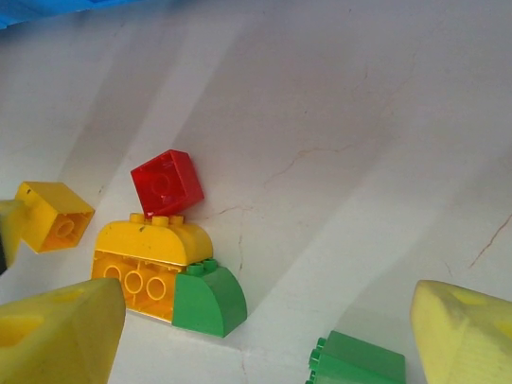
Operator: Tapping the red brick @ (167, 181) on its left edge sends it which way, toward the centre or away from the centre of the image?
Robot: toward the centre
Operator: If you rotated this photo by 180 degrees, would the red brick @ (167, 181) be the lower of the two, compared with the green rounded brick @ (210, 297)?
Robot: yes
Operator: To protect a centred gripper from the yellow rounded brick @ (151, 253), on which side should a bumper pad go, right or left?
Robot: left
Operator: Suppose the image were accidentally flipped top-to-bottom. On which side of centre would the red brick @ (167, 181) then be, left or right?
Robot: left
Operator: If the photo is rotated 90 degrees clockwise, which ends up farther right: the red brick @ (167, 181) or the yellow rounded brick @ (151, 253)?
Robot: the red brick
